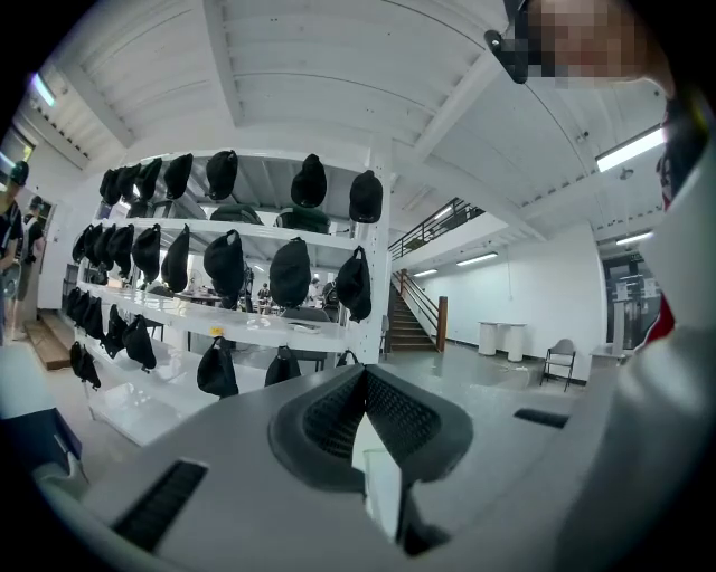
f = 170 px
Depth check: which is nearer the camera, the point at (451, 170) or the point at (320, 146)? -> point at (320, 146)
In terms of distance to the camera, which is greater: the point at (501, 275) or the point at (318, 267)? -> point at (501, 275)
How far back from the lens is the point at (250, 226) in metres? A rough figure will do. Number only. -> 0.6
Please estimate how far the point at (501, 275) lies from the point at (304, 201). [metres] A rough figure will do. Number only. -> 4.5
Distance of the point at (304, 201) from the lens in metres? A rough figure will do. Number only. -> 0.6
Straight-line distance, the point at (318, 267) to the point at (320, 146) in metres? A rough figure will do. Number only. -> 1.2
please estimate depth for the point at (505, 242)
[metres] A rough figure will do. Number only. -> 3.1
